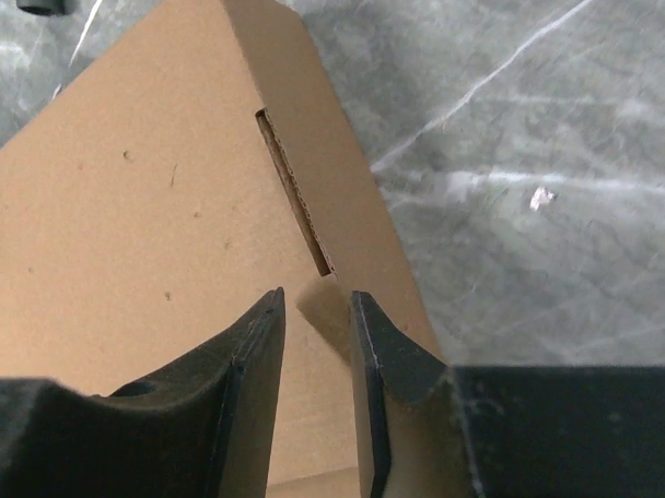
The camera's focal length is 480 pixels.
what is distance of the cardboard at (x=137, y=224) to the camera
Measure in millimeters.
180 mm from the camera.
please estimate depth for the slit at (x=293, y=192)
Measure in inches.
6.0 in, roughly.
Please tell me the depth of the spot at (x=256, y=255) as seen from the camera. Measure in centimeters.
It's roughly 15.9 cm from the lens.
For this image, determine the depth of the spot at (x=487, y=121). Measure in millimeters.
The camera is 187 mm from the spot at (x=487, y=121).
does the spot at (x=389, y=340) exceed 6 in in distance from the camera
nope
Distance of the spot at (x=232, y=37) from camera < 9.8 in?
yep
